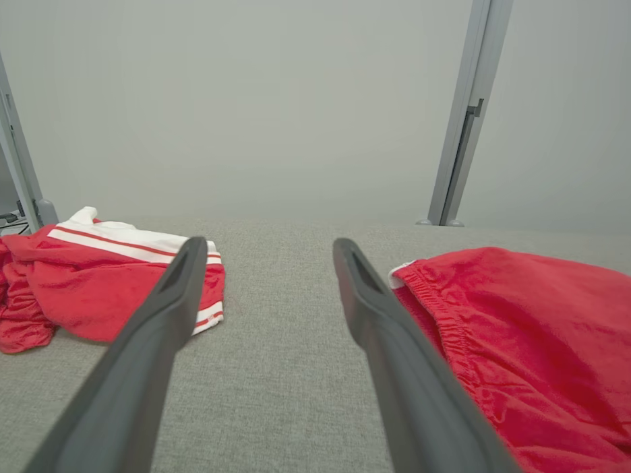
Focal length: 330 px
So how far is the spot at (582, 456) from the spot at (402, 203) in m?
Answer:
I get 0.603 metres.
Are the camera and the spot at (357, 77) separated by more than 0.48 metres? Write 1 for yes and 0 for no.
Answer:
1
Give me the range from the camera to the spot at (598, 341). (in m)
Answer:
That's 0.215 metres.
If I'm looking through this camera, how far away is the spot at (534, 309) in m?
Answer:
Looks like 0.240 metres.
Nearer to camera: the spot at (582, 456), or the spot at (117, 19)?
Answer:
Going with the spot at (582, 456).
